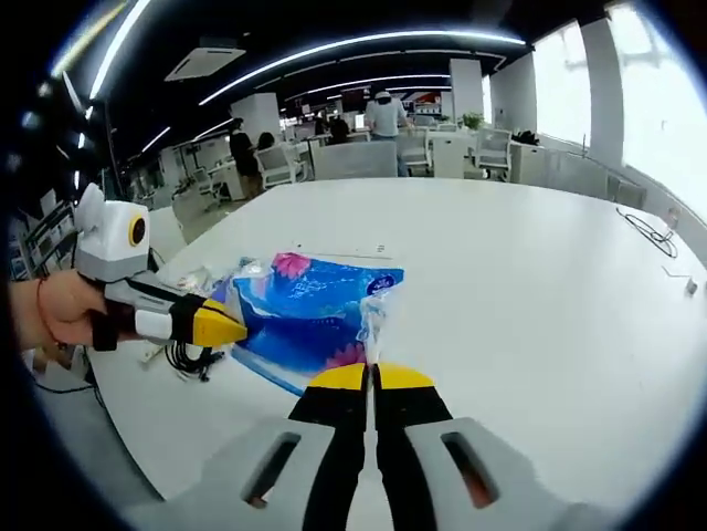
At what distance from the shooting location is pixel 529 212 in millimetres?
571

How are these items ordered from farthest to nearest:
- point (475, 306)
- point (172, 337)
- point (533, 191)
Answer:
point (533, 191), point (475, 306), point (172, 337)

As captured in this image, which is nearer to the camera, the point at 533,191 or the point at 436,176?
the point at 533,191

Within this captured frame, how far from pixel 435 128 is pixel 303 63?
3293 millimetres

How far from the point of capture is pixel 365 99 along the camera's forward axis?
108.73 inches

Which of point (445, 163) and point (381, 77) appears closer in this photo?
point (445, 163)

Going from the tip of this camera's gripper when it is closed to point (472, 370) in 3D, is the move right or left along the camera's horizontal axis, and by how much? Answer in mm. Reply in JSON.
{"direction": "right", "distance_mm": 120}

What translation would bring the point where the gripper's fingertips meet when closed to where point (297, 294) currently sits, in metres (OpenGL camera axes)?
(-0.063, 0.027, -0.045)

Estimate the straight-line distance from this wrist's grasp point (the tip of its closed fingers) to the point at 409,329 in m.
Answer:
0.195

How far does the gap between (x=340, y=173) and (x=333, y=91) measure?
4.832m

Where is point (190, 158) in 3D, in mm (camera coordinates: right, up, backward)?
(-4080, 2307, -3945)

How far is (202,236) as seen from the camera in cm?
72.5

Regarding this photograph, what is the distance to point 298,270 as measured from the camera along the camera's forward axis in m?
0.190

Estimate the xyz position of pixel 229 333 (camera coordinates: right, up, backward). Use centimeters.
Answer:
(-10.6, -5.9, -15.3)

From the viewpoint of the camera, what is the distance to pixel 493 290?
346mm

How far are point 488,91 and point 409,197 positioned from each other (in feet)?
19.761

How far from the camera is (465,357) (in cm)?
25.7

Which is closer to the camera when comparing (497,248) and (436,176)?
(497,248)

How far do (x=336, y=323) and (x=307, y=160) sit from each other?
376.7cm

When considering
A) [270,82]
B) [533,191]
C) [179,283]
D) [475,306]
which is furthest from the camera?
[270,82]

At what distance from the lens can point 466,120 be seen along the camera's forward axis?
2.699m

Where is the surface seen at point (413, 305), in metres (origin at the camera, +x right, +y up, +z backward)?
(0.074, -0.074, -0.348)

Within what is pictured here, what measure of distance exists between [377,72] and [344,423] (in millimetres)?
6300

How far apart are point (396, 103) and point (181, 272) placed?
2.459 m

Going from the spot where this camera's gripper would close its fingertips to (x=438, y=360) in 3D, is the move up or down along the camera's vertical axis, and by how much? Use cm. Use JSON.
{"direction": "down", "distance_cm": 7.3}

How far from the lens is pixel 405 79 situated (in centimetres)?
447.7

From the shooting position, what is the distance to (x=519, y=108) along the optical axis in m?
3.215
